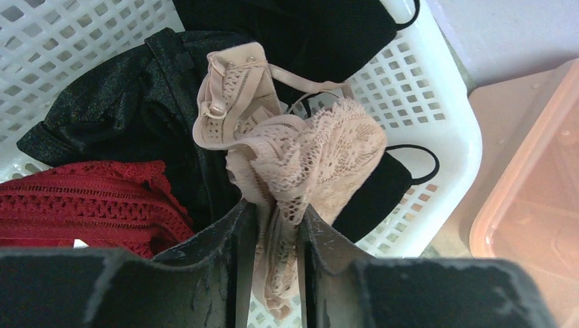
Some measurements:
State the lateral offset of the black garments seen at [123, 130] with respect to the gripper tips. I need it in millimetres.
Left: 93 mm
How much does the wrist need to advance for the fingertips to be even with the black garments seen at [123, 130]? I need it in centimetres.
Approximately 4.5 cm
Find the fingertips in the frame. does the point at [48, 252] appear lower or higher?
Lower
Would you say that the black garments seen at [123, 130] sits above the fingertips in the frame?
Yes
